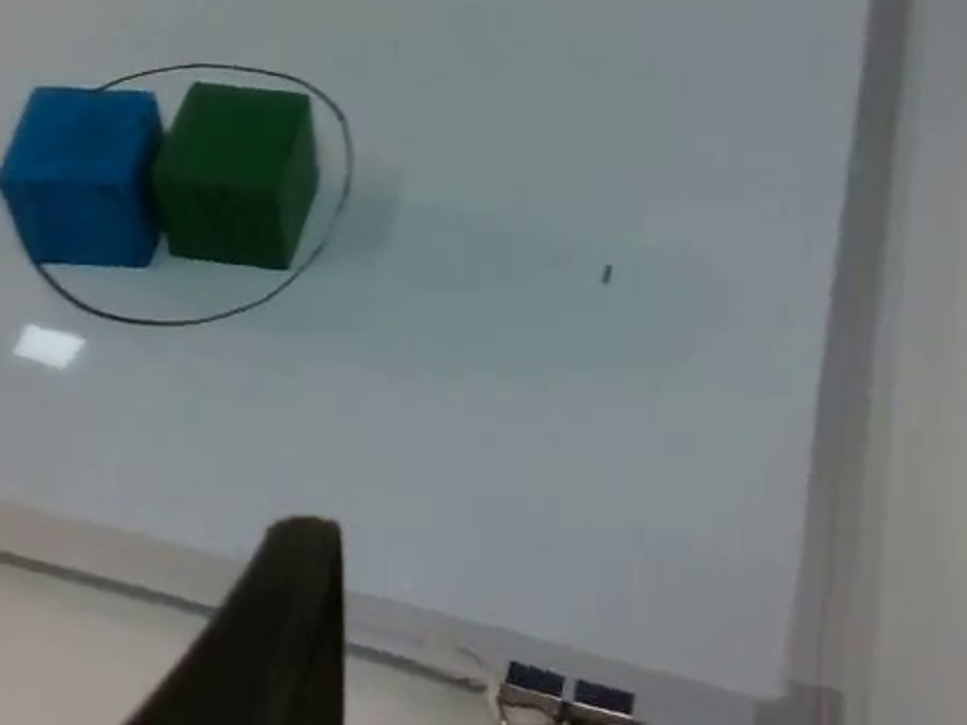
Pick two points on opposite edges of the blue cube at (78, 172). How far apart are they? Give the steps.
Actual span ~ 6.9 cm
Opposite edges: (75, 264), (82, 88)
Span in the image = sqrt((82 - 75)**2 + (264 - 88)**2) = 176 px
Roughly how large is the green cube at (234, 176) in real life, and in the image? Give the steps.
Actual span ~ 6.8 cm
Opposite edges: (226, 261), (244, 88)
Span in the image = sqrt((244 - 226)**2 + (261 - 88)**2) = 174 px
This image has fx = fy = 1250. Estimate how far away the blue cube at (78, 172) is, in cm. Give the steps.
Depth = focal length * actual span / span in the image = 1250 * 6.9 / 176 = 49.0 cm
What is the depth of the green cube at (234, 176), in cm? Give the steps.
Depth = focal length * actual span / span in the image = 1250 * 6.8 / 174 = 48.9 cm
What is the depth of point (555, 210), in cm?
50.8
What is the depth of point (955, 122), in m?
0.532
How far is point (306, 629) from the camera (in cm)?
9.3
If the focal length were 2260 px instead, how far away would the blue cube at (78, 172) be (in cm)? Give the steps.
Depth = focal length * actual span / span in the image = 2260 * 6.9 / 176 = 88.6 cm
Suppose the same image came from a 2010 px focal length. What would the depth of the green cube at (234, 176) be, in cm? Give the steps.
Depth = focal length * actual span / span in the image = 2010 * 6.8 / 174 = 78.6 cm
